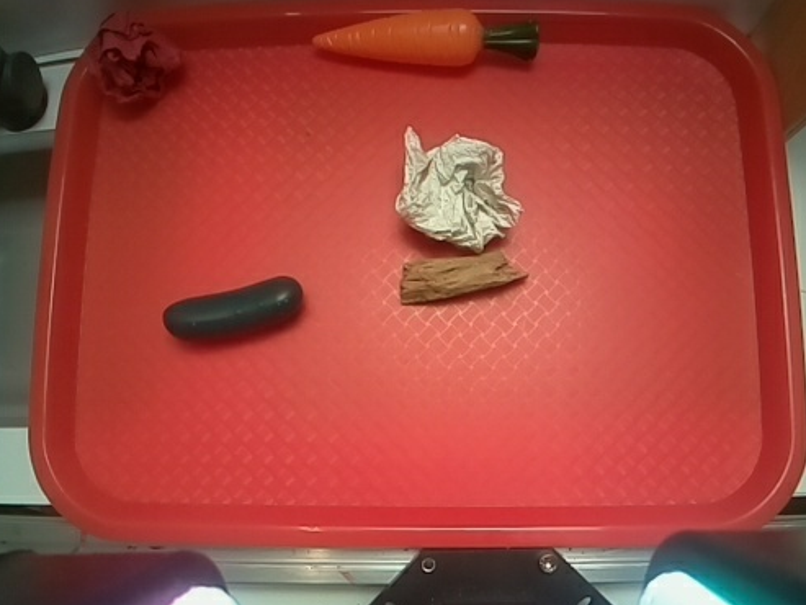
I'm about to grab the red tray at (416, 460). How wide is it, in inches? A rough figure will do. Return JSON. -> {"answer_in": 10}
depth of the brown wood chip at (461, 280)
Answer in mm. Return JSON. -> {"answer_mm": 280}
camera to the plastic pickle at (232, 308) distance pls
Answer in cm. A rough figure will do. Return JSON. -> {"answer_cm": 28}
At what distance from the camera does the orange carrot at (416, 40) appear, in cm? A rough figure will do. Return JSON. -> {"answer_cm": 29}
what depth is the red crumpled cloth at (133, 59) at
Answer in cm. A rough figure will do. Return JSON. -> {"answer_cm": 28}
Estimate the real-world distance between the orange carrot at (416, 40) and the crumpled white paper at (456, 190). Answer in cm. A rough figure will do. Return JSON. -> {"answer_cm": 10}
